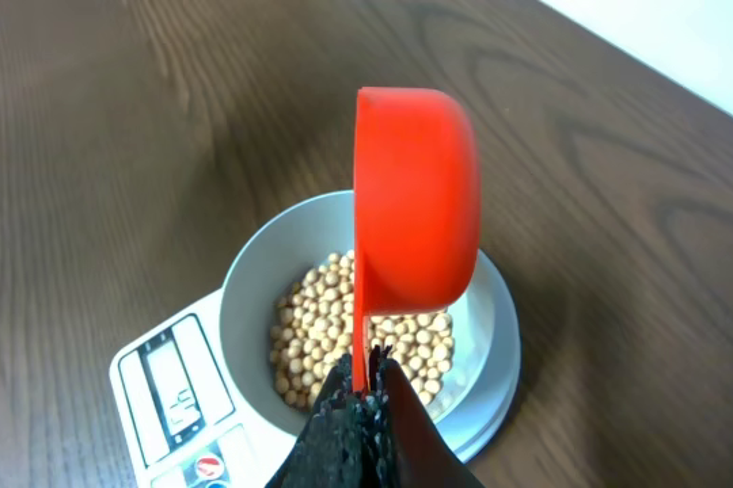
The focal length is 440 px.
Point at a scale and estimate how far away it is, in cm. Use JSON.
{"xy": [204, 445], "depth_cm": 22.7}
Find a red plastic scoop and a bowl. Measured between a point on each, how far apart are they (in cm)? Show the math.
Red plastic scoop: pixel (416, 160), depth ≈ 9.7 cm
Bowl: pixel (310, 231), depth ≈ 23.0 cm
Gap in the image plane ≈ 3.8 cm
Depth gap = 23.0 − 9.7 = 13.3 cm
Distance = √(gap in the image plane² + depth gap²) = √(3.8² + 13.3²) = 13.8 cm
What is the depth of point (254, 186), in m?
0.342
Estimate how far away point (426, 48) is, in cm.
40.9
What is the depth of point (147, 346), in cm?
26.1
